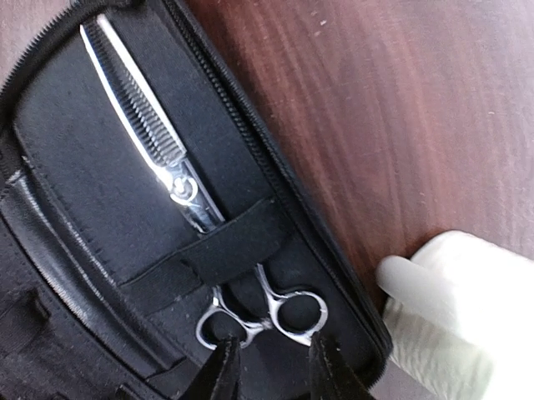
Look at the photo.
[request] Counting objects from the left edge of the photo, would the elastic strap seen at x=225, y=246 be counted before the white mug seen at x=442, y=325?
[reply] Yes.
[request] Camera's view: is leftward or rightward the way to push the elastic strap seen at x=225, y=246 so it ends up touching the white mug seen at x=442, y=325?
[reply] Rightward.
